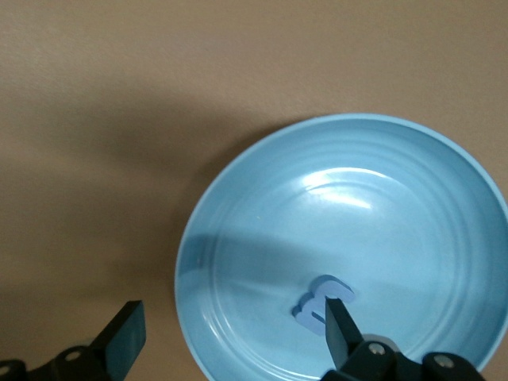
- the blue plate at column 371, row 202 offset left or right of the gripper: Right by 8.0 cm
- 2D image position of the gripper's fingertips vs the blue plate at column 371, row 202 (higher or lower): Lower
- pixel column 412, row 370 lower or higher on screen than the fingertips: Lower
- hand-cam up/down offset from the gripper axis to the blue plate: Up by 5.1 cm
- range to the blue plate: 18.5 cm
